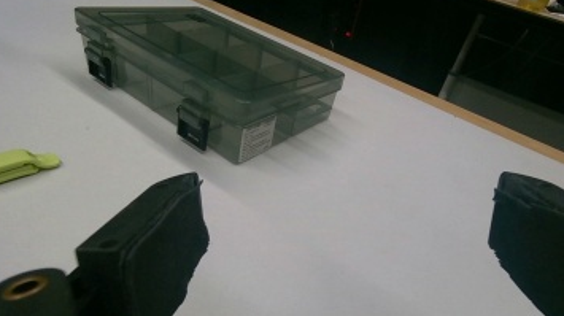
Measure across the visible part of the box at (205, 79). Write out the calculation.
Actual span ≈ 21.5 cm
Opposite edges: (75, 19), (310, 128)
Span in the image = √((310 - 75)² + (128 - 19)²) = 259 px
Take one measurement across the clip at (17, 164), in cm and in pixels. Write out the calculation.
Actual span ≈ 1.6 cm
Opposite edges: (13, 149), (21, 177)
Span in the image = √((21 - 13)² + (177 - 149)²) = 29 px
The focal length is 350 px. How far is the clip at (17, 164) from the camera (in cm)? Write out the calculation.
Depth = focal length · actual span / span in the image = 350 · 1.6 / 29 = 19.3 cm
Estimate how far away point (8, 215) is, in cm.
17.4
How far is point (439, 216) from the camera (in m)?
0.26
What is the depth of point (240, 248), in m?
0.19
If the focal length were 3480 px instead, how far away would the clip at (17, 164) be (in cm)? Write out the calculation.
Depth = focal length · actual span / span in the image = 3480 · 1.6 / 29 = 192.0 cm
